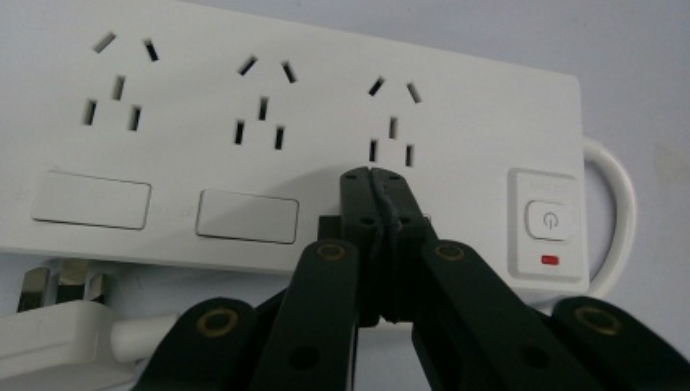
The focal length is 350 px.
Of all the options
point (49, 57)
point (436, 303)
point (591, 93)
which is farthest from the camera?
point (591, 93)

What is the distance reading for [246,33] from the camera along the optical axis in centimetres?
11.9

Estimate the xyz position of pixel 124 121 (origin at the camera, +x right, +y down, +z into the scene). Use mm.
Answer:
(-68, -23, 107)

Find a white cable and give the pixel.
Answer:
(624, 214)

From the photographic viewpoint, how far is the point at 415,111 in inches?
4.94

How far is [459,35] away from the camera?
16.4cm

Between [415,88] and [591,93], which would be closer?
[415,88]

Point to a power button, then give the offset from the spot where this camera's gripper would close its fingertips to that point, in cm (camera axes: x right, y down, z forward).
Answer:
[550, 220], offset (6.3, 0.7, 1.3)

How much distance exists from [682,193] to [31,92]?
268 millimetres

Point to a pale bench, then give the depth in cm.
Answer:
(635, 49), 18.1 cm

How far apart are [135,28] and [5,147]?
51 mm

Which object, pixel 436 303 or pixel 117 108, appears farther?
pixel 117 108

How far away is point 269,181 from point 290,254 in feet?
0.079

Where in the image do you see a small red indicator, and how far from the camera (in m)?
[550, 263], 0.122 m

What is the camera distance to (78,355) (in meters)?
0.086

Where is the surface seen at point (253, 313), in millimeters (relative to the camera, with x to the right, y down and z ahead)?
(-16, 20, 61)

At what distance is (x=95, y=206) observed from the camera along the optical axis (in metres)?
0.101

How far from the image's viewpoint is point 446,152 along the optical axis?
0.125 metres

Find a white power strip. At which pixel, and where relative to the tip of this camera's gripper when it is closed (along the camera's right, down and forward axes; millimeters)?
[285,137], offset (-29, -21, 4)

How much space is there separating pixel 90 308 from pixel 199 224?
0.035 metres

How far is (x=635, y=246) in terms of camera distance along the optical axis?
0.531ft

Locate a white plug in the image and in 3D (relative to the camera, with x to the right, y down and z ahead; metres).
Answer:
(57, 315), at (-0.074, 0.031, 0.090)

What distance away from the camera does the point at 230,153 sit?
11.1 centimetres
